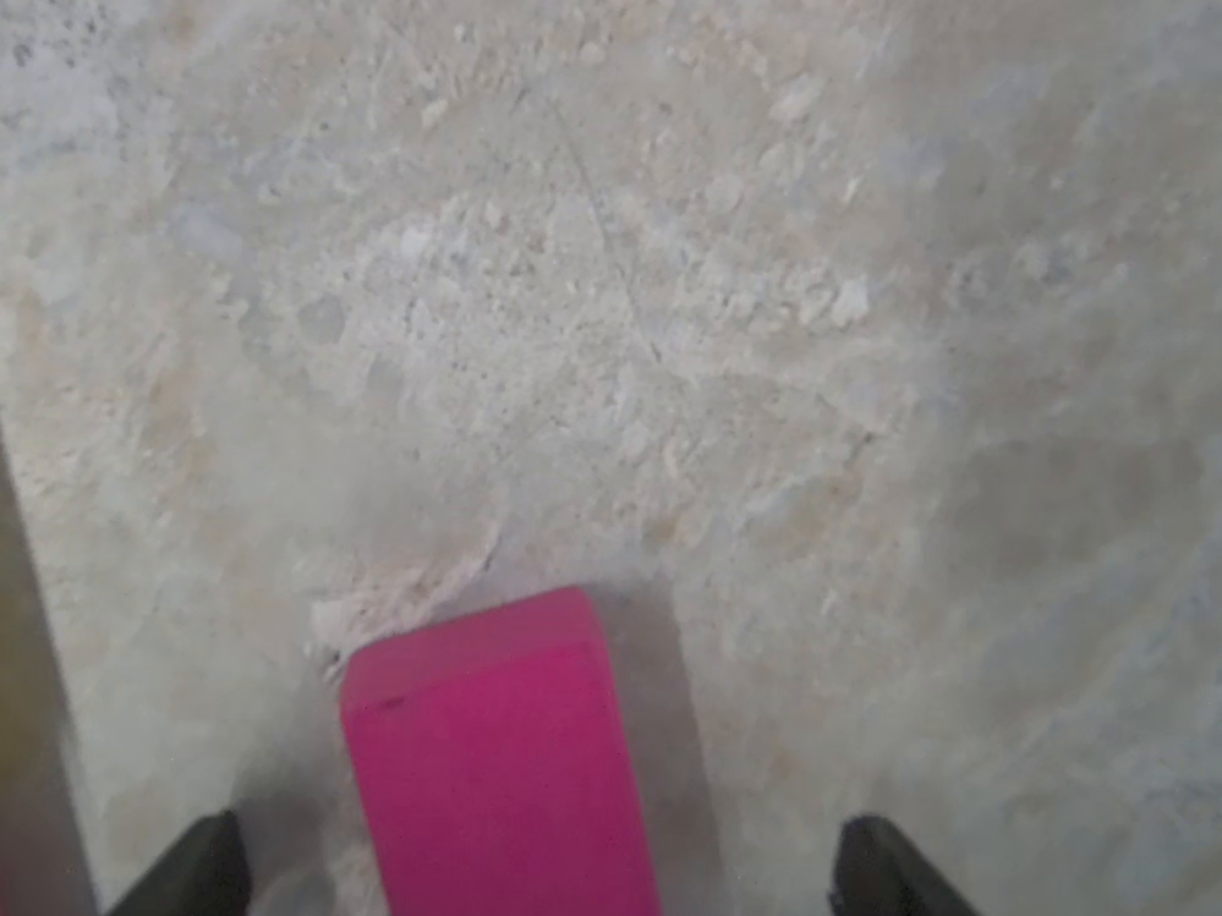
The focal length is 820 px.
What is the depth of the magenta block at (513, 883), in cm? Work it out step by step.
True span ≈ 2.8 cm
Opposite edges: (390, 909), (651, 855)
Apparent span = √((651 − 390)² + (909 − 855)²) = 267 px
Distance = focal length × true span / apparent span = 820 × 2.8 / 267 = 8.6 cm
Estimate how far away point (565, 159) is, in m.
0.100
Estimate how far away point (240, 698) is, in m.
0.099
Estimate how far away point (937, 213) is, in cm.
10.9
